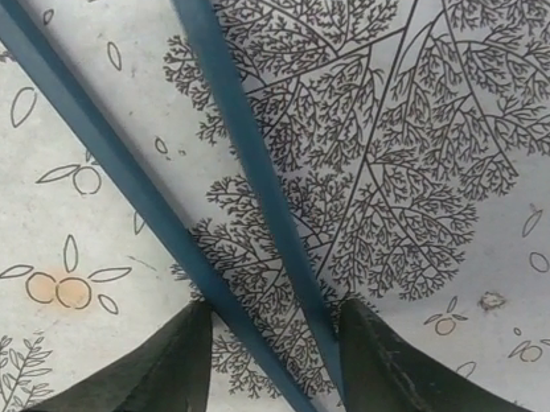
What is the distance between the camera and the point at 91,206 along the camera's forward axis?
0.14 m

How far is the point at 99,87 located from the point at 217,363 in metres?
0.08

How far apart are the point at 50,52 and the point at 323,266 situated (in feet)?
0.26

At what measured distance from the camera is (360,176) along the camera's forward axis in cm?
13.6

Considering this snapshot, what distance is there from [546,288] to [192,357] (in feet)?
0.32

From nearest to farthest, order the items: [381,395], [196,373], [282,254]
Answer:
[381,395] < [196,373] < [282,254]

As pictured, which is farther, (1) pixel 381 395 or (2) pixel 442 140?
(2) pixel 442 140

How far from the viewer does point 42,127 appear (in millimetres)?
128

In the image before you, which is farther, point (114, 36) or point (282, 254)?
point (282, 254)

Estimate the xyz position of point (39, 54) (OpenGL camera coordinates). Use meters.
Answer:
(-0.048, 0.031, -0.119)

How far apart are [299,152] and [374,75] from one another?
0.02 metres

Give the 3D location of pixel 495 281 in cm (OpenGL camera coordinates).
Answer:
(5.8, -2.0, -14.9)

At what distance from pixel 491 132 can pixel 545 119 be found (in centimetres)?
1.3

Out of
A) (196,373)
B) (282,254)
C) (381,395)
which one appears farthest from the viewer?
(282,254)

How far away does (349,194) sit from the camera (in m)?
0.14

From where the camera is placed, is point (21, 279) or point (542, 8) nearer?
point (542, 8)

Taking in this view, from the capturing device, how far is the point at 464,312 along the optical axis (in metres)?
0.15

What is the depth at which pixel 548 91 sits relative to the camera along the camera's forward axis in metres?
0.13

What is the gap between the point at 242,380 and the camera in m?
0.16

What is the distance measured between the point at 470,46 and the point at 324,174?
1.65 inches

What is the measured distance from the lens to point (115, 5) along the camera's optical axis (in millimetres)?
118

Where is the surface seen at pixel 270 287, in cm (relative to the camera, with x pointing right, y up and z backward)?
(-0.1, -2.1, -14.7)

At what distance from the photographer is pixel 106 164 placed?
0.13 metres
